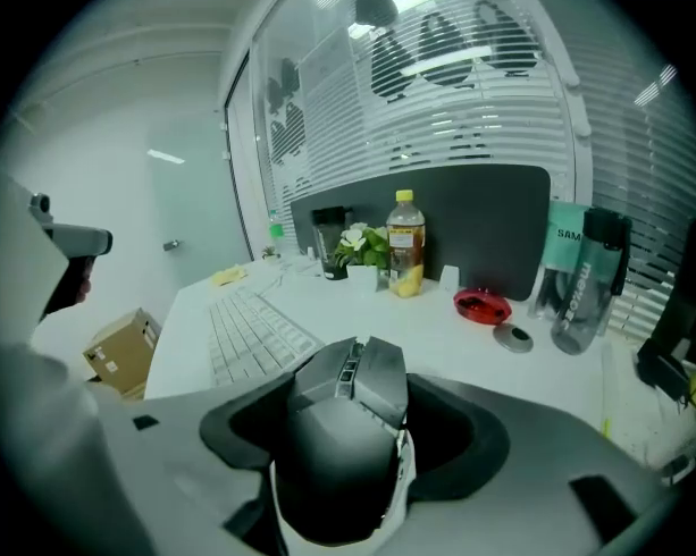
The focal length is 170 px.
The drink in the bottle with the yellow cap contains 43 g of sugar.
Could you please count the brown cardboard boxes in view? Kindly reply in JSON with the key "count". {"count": 1}
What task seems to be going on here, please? The gripper seems to be moving a computer mouse at an office desk.
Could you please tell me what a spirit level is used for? A spirit level is used to check whether a surface is perfectly horizontal or vertical.
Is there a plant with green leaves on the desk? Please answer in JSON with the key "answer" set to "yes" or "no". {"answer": "yes"}
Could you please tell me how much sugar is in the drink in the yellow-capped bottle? 43 g of sugar
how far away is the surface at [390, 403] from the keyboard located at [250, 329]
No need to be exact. approx. 25 cm
